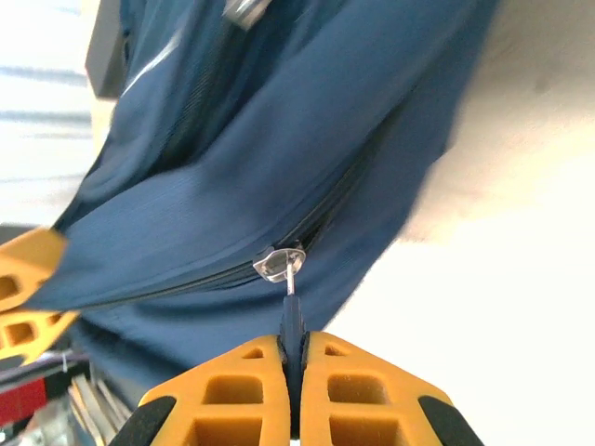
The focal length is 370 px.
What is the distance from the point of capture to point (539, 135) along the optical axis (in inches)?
6.89

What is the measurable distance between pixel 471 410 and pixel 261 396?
0.675 ft

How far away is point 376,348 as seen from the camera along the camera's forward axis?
26.8 centimetres

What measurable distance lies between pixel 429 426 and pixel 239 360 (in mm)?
39

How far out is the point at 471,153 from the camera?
0.20 m

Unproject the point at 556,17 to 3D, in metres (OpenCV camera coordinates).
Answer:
(0.117, -0.092, 0.163)

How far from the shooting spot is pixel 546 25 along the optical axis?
166 mm

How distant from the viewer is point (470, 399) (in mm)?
222

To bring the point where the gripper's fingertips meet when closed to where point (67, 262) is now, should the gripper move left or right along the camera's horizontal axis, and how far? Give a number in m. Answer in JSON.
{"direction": "left", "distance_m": 0.097}

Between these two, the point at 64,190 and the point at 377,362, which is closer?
the point at 377,362

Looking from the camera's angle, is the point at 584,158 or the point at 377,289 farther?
the point at 377,289

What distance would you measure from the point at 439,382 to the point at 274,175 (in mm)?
195

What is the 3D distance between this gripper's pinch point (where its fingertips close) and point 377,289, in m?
0.17

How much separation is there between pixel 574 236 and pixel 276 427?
0.594ft

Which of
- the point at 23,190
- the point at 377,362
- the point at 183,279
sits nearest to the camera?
the point at 377,362

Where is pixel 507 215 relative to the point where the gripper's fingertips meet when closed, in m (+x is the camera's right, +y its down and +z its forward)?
(0.111, -0.037, 0.098)

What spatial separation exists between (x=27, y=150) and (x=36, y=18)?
21.7cm

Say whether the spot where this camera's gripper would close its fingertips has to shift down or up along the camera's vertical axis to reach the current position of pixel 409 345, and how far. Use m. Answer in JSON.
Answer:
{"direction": "down", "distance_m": 0.050}

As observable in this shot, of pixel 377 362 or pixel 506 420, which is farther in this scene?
pixel 506 420

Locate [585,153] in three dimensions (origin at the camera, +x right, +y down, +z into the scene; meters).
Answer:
(0.131, -0.030, 0.164)

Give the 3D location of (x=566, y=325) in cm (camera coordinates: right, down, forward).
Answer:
(13.5, 5.2, 18.1)

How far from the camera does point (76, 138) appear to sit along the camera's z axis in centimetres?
67.9

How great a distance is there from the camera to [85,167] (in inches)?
27.70

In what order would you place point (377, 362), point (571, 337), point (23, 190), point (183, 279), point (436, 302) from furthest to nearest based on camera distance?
point (23, 190)
point (436, 302)
point (571, 337)
point (183, 279)
point (377, 362)

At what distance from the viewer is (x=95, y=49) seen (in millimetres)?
490

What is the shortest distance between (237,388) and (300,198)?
0.218 ft

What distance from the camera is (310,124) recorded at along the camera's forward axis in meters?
0.11
